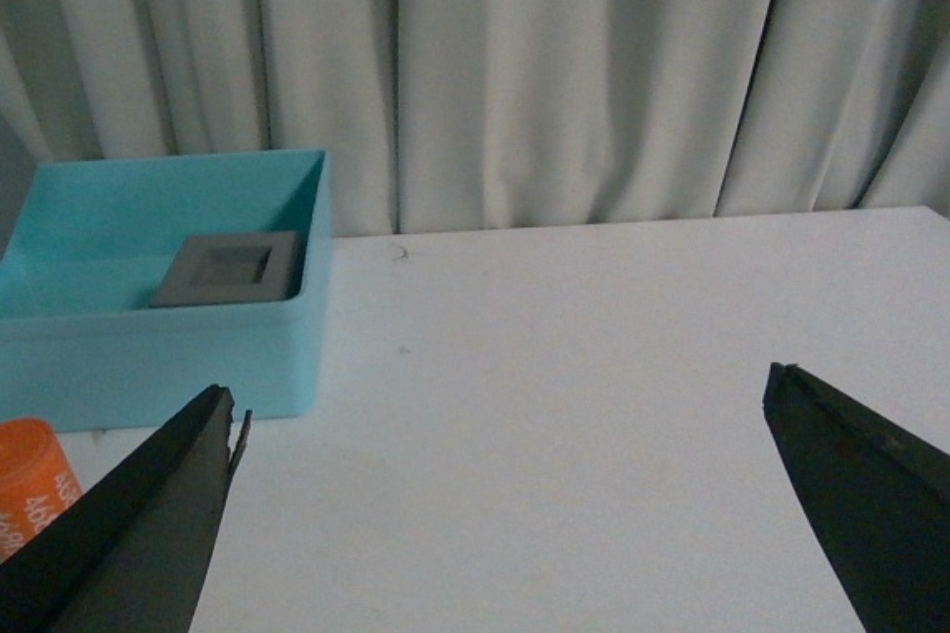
Given the gripper's current pointing direction, how far ahead of the fingertips is the orange cylinder?
14.0 centimetres
To line the hand up with the orange cylinder, how far left or right, and how far up or down?
Left: 20.5 centimetres / down: 18.4 centimetres
